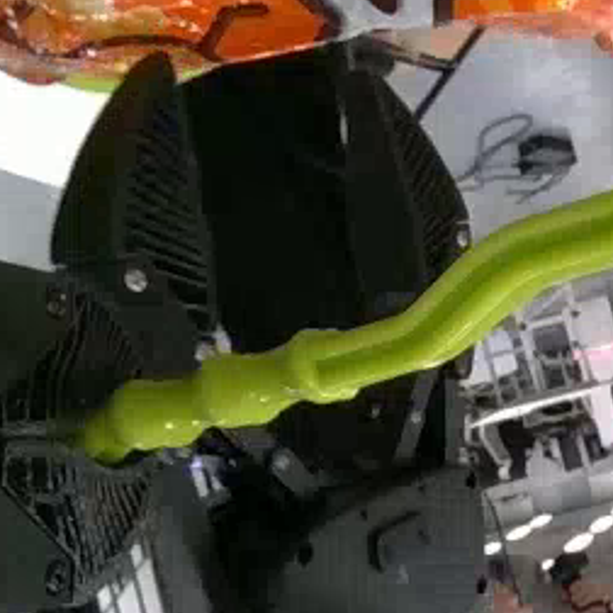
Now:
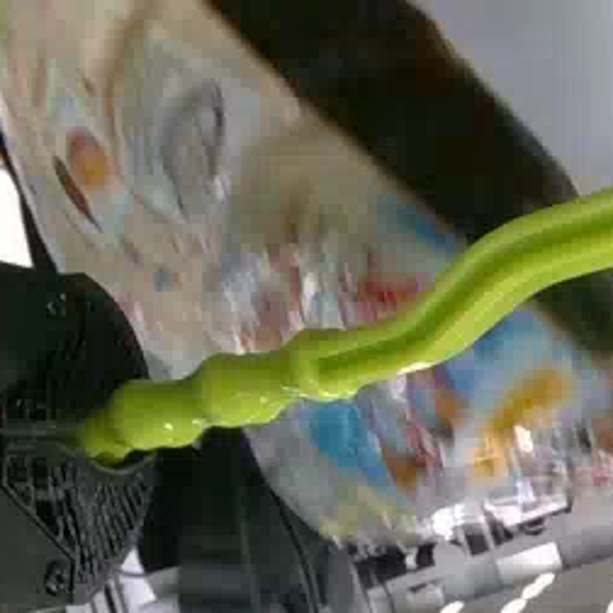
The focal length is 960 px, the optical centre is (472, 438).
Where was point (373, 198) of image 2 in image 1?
moved
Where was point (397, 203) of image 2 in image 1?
moved
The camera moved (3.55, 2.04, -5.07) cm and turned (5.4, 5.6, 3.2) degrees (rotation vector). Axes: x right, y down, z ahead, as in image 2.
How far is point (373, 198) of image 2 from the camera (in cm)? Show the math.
In image 1: it moved, so can't triangulate
Depth by eye: about 17.7 cm
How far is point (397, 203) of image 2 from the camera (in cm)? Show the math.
In image 1: it moved, so can't triangulate
Depth by eye: about 17.6 cm
